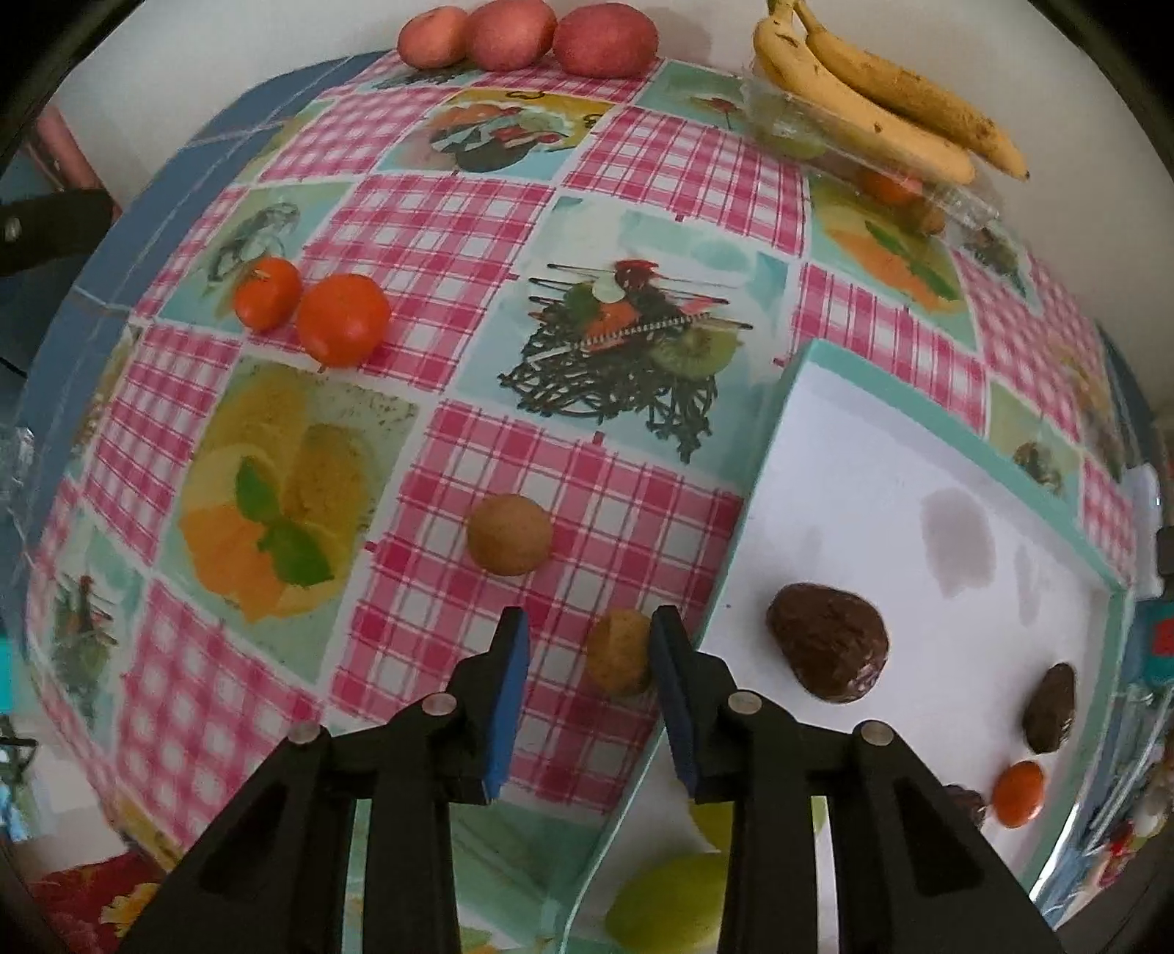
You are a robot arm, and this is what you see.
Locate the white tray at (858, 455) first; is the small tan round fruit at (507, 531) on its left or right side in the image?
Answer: Left
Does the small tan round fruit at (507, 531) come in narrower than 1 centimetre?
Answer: No
